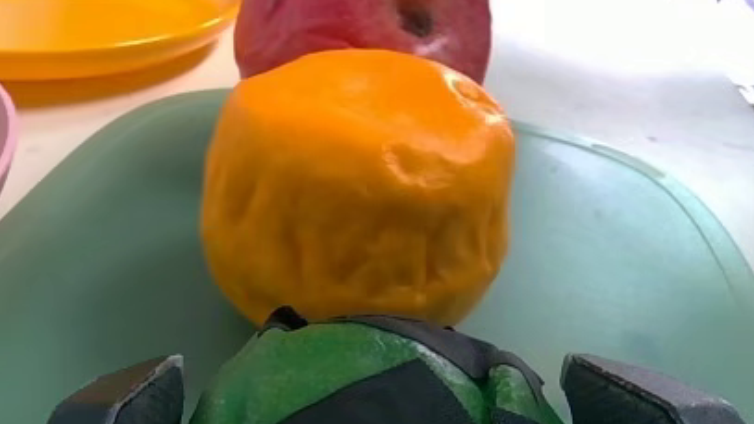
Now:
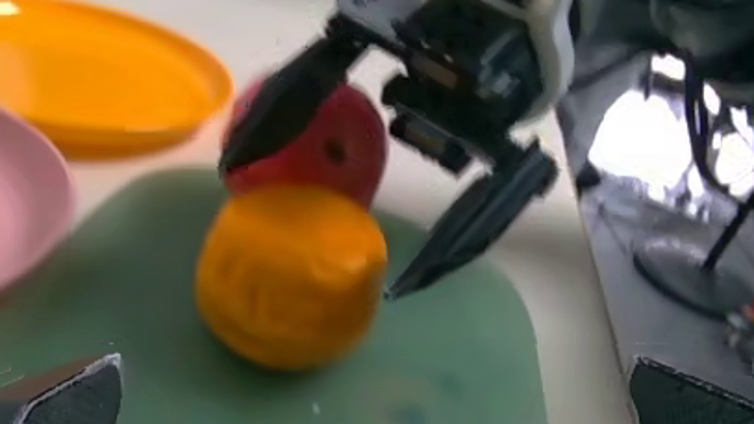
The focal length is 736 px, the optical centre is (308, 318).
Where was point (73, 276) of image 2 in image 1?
[25, 256]
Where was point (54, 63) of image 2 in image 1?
[22, 1]
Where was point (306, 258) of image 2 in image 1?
[378, 155]
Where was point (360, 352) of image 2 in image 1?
[481, 313]
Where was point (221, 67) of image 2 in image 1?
out of view
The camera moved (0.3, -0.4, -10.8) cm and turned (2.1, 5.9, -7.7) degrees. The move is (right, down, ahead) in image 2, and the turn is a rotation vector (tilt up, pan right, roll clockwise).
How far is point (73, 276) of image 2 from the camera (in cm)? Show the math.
Match in image 1: (25, 256)
Lens distortion: small
With the camera's turn undone = (25, 256) rotated by (-2.1, -5.9, 7.7) degrees = (-55, 237)
Parallax in x = -55 - 73 = -128 px
Pixels from centre = -55 - 308 = -363 px
Depth = (focal length * move right - pixels from centre * move ahead) / parallax = (736 * 0.3 - (-363) * (-10.8)) / (-128) = (220.8 - 3920.4) / (-128) = -3699.6 / (-128) = 28.9 cm
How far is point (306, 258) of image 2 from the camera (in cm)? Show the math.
Match in image 1: (378, 155)
Lens distortion: small
With the camera's turn undone = (378, 155) rotated by (-2.1, -5.9, 7.7) degrees = (321, 190)
Parallax in y = 190 - 258 = -68 px
Pixels from centre = 190 - 318 = -128 px
Depth = (focal length * move down - pixels from centre * move ahead) / parallax = (736 * (-0.4) - (-128) * (-10.8)) / (-68) = (-294.4 - 1382.4) / (-68) = -1676.8 / (-68) = 24.7 cm
